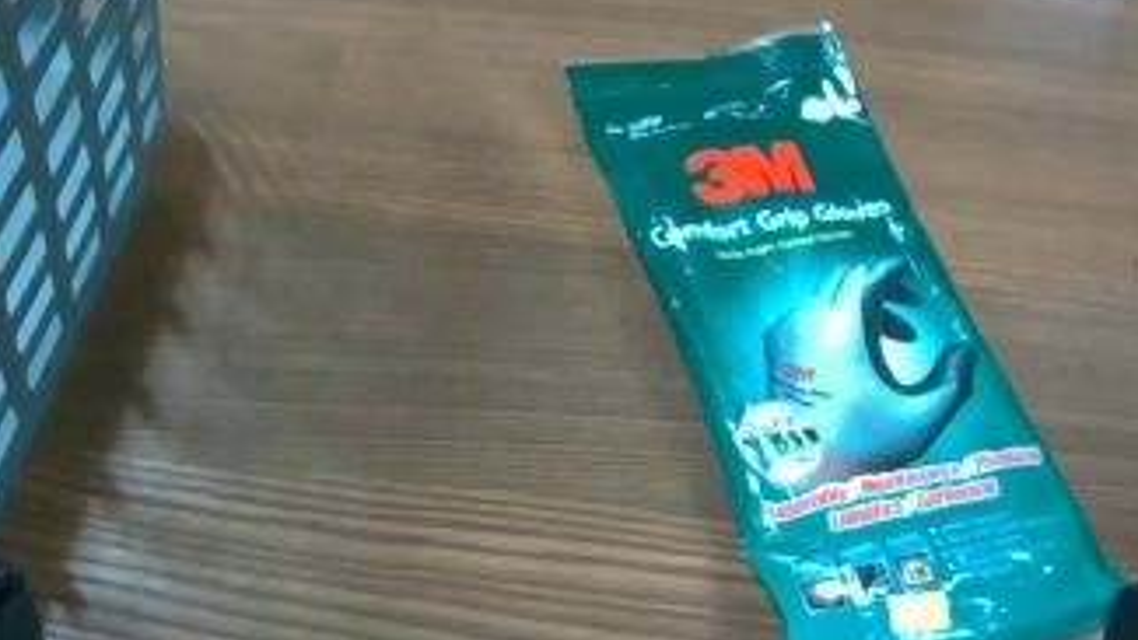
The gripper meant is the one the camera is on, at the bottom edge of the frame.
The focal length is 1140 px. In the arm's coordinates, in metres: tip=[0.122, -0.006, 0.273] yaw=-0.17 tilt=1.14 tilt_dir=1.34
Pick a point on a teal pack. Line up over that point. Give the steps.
Teal pack: pixel (922, 547)
Spot straight below the gripper: below the image
Offset right in the image ≈ 0.149 m
Offset up in the image ≈ 0.124 m
Image right, in the arm's axes = (cos(yaw), sin(yaw)) = (cos(-0.17), sin(-0.17)) = (0.986, -0.169)
Image up, in the arm's axes = (-sin(yaw), cos(yaw)) = (0.169, 0.986)
Move = offset right · image right + offset up · image up = 0.149 · (0.986, -0.169) + 0.124 · (0.169, 0.986) = (0.168, 0.097) m
Goal = tip + move = (0.122, -0.006) + (0.168, 0.097) = (0.290, 0.091) m
Length of the move = √(0.168² + 0.097²) = 0.194 m
Lined up to begin with (within 0.02 m)? 0.194 ≥ 0.02, so no
